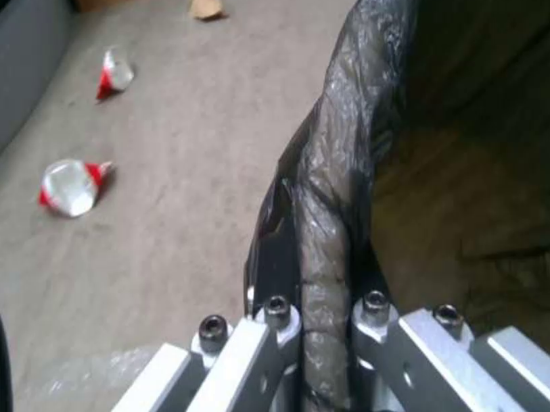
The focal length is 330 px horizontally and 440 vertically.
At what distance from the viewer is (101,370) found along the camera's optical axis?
50.5 cm

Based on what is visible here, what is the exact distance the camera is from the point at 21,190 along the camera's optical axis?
796mm

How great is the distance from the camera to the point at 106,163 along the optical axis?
819 millimetres

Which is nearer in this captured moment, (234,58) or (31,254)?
(31,254)

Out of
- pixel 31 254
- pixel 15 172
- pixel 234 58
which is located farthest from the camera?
pixel 234 58

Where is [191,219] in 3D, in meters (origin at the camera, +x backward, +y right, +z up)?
(-0.660, -0.166, -0.021)

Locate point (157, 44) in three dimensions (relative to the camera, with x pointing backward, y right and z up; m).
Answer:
(-1.143, -0.399, 0.411)

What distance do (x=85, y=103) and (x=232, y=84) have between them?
44.8 centimetres

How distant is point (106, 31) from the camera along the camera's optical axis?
4.128 ft

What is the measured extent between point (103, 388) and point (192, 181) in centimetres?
35.0

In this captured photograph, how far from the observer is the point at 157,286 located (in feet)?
1.897

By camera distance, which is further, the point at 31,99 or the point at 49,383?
the point at 31,99

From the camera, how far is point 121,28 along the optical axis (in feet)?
4.122

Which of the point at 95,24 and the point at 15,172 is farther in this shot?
the point at 95,24

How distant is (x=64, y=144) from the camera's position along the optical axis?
0.899 metres

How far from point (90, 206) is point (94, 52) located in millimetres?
615

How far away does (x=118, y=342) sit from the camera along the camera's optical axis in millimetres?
529

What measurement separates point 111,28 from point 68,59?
0.185m

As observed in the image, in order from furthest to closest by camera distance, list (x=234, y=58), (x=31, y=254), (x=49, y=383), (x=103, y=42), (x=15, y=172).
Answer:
(x=103, y=42)
(x=234, y=58)
(x=15, y=172)
(x=31, y=254)
(x=49, y=383)

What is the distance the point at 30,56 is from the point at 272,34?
75.5 cm

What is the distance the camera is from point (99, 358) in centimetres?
51.6

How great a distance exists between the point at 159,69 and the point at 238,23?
0.300 metres

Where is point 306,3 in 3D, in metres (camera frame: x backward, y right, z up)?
(-1.175, 0.111, 0.534)
